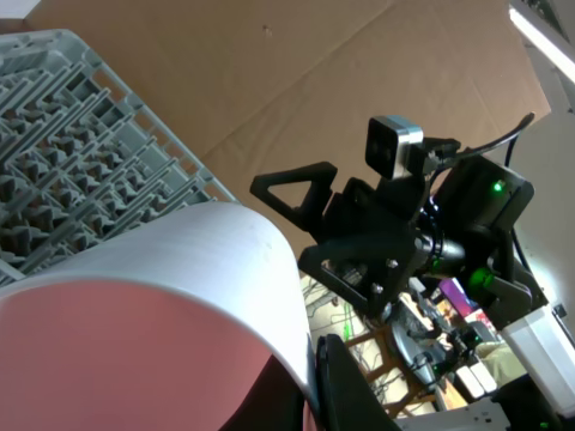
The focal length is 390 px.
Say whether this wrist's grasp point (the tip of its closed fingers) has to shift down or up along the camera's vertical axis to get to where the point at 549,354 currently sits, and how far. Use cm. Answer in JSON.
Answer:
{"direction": "down", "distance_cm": 11.7}

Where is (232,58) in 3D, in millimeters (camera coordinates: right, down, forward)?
(-110, -321, 799)

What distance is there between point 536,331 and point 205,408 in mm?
392

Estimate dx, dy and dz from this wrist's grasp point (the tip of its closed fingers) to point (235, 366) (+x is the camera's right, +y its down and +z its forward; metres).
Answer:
(-0.021, 0.012, 0.024)

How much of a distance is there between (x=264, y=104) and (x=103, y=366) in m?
0.790

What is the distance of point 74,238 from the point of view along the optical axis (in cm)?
52.7

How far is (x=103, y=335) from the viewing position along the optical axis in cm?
10.2

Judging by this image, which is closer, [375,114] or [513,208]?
[513,208]

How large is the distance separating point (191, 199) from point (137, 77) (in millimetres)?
277

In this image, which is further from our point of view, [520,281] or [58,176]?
[58,176]

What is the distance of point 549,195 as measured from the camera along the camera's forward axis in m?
3.392

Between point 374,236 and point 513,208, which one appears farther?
point 513,208

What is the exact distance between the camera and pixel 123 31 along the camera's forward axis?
779 millimetres

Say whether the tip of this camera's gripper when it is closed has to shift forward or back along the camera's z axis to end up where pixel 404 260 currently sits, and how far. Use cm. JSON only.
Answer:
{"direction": "forward", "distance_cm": 16.7}

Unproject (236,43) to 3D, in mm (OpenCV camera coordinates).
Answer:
(-101, -345, 786)

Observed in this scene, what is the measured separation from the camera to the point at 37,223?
50.5cm

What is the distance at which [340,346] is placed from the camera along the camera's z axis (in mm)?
83

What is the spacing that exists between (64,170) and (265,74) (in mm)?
449

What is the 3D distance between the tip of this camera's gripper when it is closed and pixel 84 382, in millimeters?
55

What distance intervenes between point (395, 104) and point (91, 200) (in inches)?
24.45

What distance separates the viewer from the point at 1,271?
0.338 metres

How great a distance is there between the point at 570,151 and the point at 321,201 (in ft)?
12.512

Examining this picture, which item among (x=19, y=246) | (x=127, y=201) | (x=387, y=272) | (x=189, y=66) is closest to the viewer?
(x=387, y=272)

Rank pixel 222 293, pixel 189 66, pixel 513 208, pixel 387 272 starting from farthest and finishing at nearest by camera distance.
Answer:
pixel 189 66 → pixel 513 208 → pixel 387 272 → pixel 222 293

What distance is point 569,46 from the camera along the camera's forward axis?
100.31 inches

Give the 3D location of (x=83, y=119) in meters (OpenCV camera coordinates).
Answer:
(-0.355, -0.168, 0.699)

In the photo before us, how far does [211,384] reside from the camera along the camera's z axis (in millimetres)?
116
